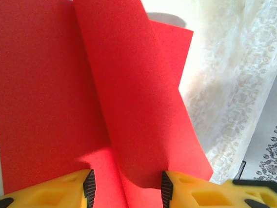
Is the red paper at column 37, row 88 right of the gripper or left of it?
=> left
